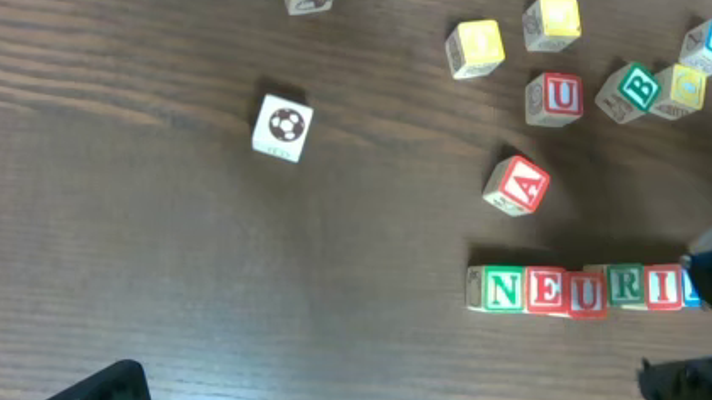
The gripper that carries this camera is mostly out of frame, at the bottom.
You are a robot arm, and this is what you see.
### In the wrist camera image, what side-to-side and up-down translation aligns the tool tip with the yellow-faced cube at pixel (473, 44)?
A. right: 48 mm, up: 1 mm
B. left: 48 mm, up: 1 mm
A

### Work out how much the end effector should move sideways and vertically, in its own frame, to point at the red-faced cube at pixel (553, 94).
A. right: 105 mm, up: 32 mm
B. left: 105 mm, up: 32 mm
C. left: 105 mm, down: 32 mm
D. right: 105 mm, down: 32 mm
D

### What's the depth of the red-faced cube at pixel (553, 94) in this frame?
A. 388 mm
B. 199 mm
A

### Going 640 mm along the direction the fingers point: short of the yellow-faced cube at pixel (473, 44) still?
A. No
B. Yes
A

